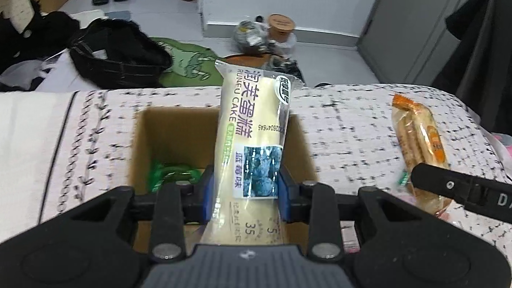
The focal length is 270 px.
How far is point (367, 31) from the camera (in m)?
1.471
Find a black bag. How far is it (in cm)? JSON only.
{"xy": [118, 60], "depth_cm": 86.2}
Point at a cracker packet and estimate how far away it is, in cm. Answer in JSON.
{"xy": [421, 144], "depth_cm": 17.1}
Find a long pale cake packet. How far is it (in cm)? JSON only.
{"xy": [253, 140], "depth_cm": 14.4}
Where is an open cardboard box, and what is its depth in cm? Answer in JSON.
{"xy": [140, 140], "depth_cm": 23.3}
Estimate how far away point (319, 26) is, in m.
1.452
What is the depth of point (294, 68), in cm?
107.3
